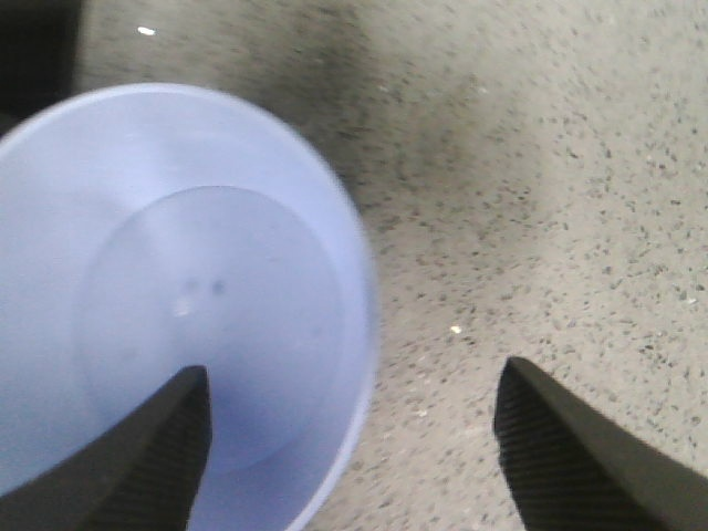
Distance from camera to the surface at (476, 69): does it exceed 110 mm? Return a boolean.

True

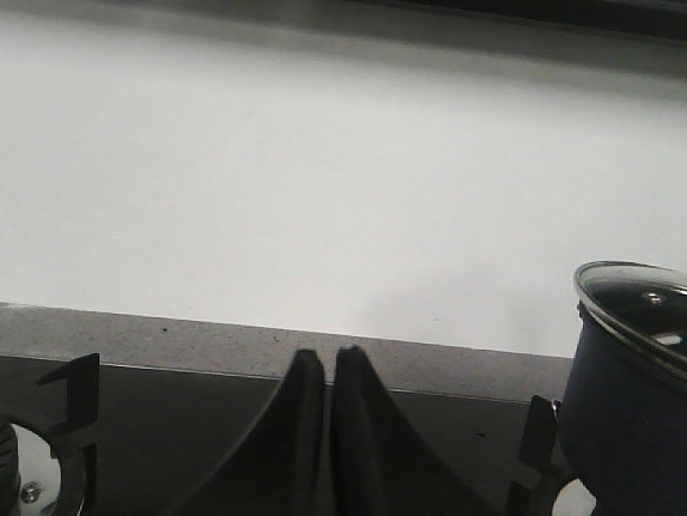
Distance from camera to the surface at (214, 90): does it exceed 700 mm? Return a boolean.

False

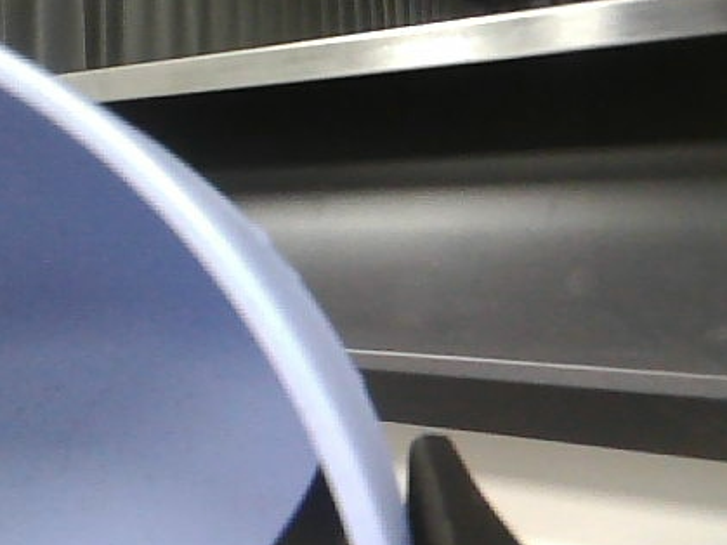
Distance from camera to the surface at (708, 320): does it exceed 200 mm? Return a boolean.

True

